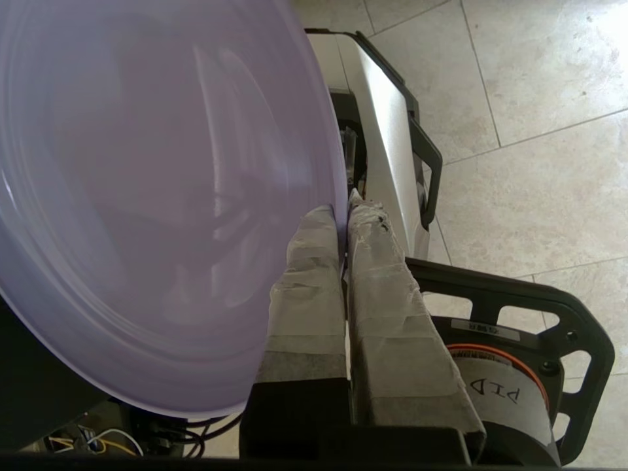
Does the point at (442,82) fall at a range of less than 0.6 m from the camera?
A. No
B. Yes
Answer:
A
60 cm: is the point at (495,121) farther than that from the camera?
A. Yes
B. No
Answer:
A
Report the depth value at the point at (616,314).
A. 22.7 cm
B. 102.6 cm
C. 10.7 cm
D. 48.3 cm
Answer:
B
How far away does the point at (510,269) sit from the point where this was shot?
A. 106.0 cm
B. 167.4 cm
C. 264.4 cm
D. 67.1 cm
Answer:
A
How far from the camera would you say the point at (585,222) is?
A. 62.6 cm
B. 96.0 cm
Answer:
B
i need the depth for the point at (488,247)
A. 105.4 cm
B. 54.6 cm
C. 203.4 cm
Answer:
A
